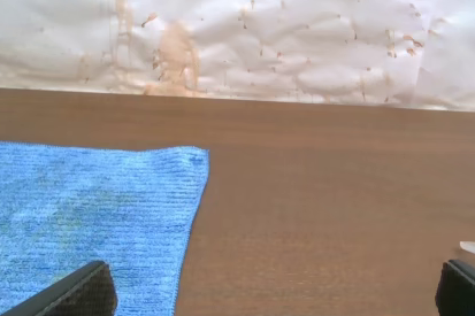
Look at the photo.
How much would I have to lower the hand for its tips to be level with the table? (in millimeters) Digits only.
170

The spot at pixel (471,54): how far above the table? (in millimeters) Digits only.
95

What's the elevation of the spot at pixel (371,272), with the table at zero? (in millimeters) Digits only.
0

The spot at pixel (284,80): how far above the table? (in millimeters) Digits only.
34

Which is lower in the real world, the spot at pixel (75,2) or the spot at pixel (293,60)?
spot at pixel (293,60)

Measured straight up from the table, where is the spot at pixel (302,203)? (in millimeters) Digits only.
0

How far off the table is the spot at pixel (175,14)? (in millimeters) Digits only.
127

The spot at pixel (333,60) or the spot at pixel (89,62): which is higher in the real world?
spot at pixel (333,60)

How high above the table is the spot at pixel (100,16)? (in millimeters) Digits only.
117

